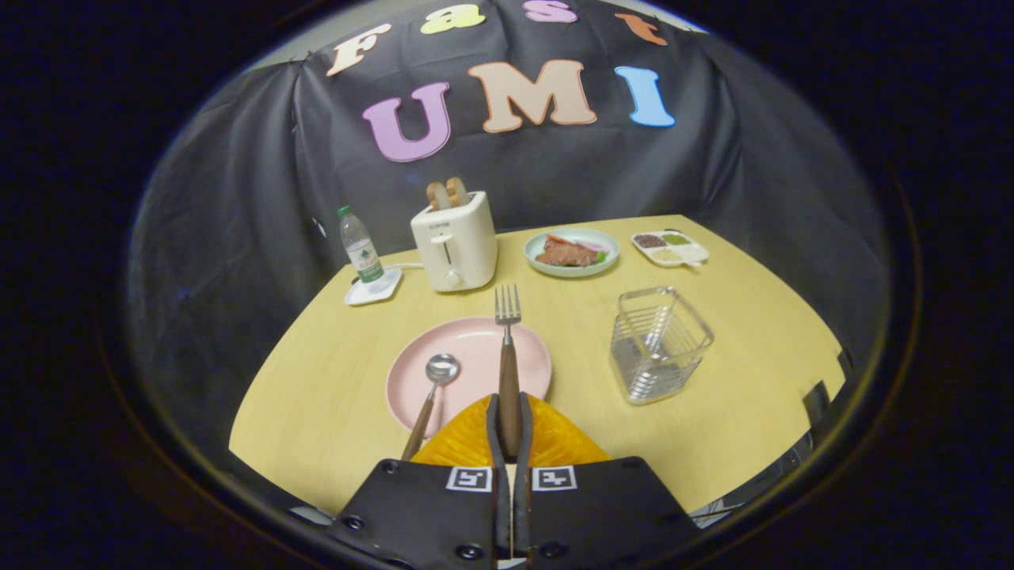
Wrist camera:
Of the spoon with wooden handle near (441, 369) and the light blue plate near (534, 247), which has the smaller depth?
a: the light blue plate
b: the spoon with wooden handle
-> b: the spoon with wooden handle
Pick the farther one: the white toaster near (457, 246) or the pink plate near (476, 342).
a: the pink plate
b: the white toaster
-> b: the white toaster
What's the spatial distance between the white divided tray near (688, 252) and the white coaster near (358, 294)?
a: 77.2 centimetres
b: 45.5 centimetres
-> a: 77.2 centimetres
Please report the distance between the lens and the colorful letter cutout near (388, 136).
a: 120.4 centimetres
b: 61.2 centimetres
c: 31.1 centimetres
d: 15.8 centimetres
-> b: 61.2 centimetres
